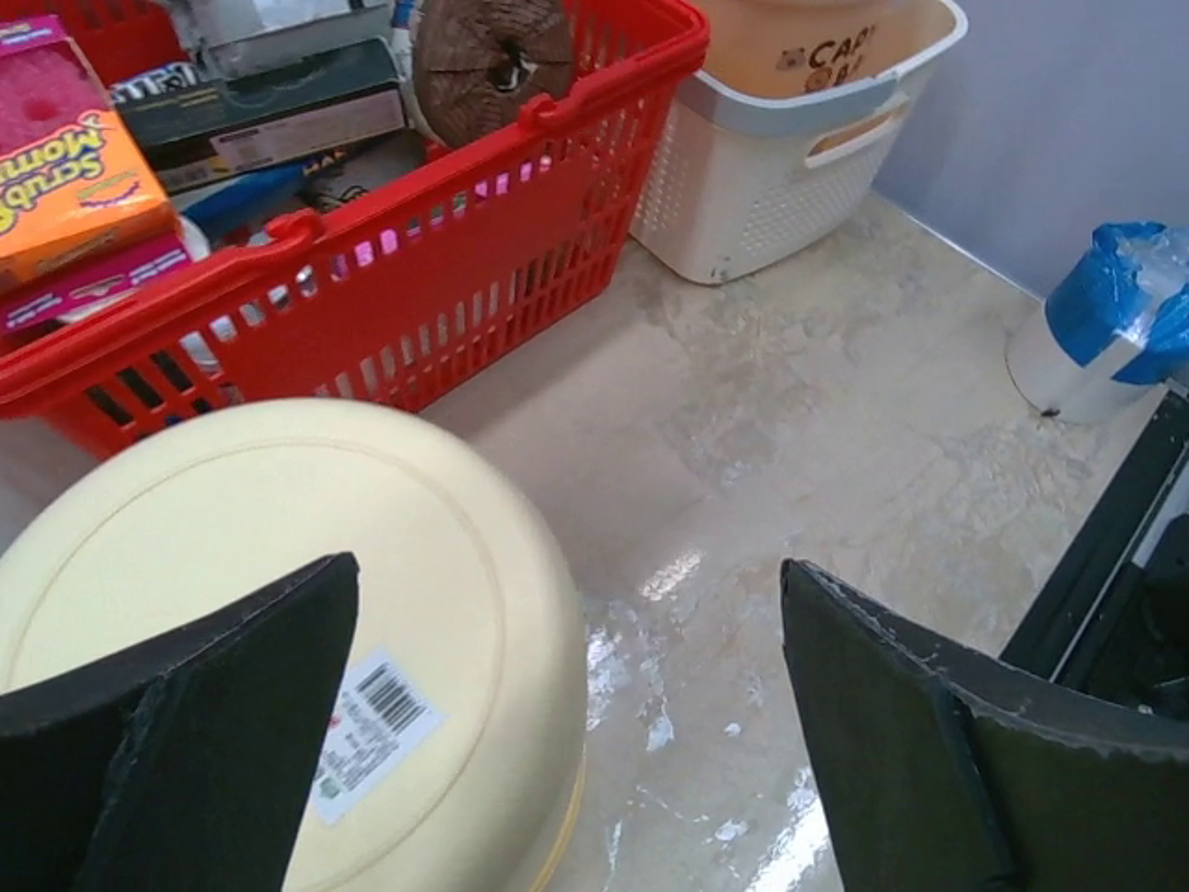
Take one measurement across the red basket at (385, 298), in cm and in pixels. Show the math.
Physical span: about 39.2 cm
Edges: (92, 451), (672, 95)
Apparent span = sqrt((672 - 92)^2 + (451 - 95)^2) = 681 px
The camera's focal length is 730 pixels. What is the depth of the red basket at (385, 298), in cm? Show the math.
Depth = focal length * physical span / apparent span = 730 * 39.2 / 681 = 42.0 cm
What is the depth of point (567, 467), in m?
0.552
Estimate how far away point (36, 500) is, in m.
0.434
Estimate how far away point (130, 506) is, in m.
0.241
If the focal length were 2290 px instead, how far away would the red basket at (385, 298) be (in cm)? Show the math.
Depth = focal length * physical span / apparent span = 2290 * 39.2 / 681 = 131.8 cm
